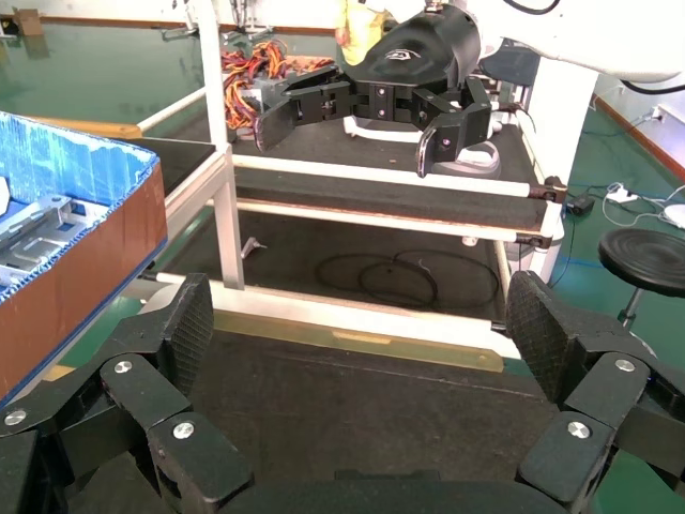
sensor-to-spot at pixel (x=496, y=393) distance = 56.8 cm
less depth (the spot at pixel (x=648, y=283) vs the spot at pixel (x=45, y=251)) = the spot at pixel (x=45, y=251)
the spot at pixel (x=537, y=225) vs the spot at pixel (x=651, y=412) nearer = the spot at pixel (x=651, y=412)
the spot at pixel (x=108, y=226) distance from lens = 32.8 cm
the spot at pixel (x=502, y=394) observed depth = 56.9 cm
